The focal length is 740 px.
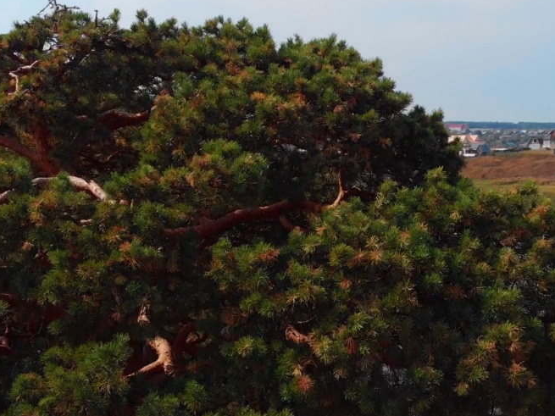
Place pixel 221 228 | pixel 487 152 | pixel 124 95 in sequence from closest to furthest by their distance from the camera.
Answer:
pixel 221 228, pixel 124 95, pixel 487 152

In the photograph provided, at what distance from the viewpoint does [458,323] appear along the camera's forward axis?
15.5 feet

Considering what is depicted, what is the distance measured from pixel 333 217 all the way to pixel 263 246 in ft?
1.63

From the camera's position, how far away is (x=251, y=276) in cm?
469

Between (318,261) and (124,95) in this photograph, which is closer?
(318,261)

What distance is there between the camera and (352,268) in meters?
4.60

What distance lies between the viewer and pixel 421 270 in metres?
4.70

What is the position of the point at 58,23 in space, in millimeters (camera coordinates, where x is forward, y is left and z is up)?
(6967, 2002, 1692)

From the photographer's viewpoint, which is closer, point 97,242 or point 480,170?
point 97,242

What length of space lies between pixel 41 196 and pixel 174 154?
41.3 inches

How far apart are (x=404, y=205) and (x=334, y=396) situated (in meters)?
1.44

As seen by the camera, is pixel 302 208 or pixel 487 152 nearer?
pixel 302 208

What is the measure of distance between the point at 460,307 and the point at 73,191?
8.97ft

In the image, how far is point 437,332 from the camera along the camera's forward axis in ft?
15.0

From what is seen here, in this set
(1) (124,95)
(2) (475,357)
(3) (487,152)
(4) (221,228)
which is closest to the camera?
(2) (475,357)

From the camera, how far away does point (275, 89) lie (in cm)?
586

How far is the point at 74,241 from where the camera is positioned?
4789mm

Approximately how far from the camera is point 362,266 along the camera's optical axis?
4.57 metres

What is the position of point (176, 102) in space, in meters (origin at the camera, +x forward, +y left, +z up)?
(5.76, 0.77, 0.81)

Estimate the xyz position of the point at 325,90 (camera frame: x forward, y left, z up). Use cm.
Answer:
(581, -38, 93)

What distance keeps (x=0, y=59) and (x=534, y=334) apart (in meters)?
5.03

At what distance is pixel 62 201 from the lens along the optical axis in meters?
4.89

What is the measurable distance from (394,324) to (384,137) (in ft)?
6.93
